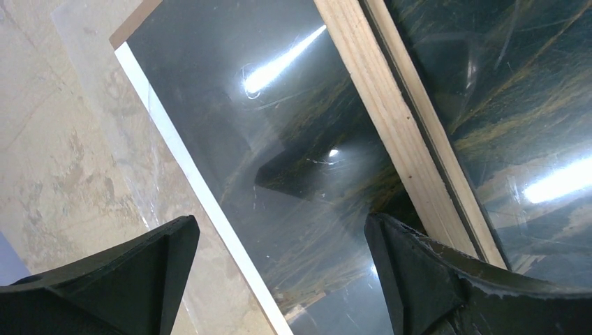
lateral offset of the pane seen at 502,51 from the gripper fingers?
Around 0.085 meters to the right.

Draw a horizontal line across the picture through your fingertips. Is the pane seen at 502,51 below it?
No.

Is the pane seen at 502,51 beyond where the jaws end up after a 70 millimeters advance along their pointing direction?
No

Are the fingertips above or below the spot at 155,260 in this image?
The fingertips appear above the spot at 155,260 in the image.

